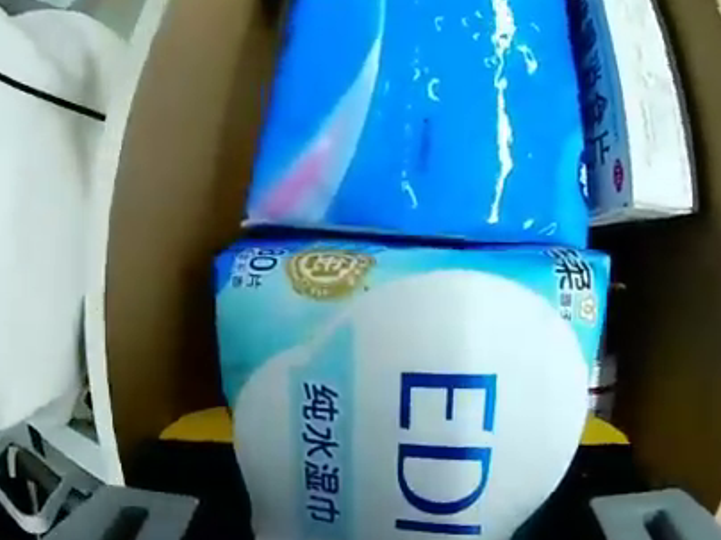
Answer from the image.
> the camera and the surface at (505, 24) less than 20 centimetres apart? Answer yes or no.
Yes
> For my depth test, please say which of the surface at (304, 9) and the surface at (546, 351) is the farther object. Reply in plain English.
Comparing the surface at (546, 351) and the surface at (304, 9), the more distant object is the surface at (304, 9).
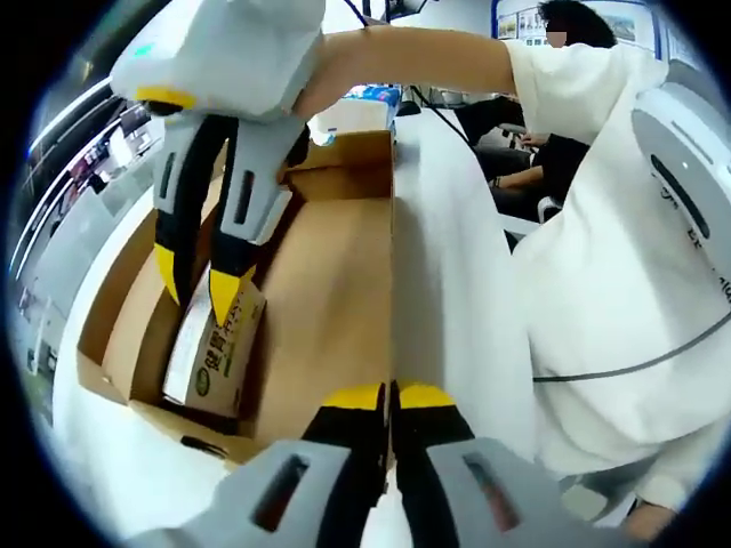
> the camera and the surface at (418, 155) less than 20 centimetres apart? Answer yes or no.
No
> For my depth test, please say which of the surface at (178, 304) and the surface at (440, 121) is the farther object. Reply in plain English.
Comparing the surface at (440, 121) and the surface at (178, 304), the more distant object is the surface at (440, 121).
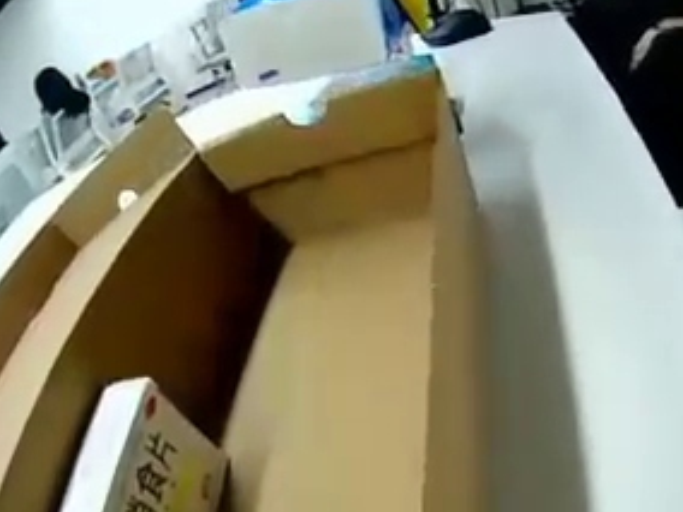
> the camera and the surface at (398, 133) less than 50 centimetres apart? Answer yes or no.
Yes
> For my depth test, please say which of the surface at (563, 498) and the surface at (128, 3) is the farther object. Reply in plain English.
Comparing the surface at (128, 3) and the surface at (563, 498), the more distant object is the surface at (128, 3).
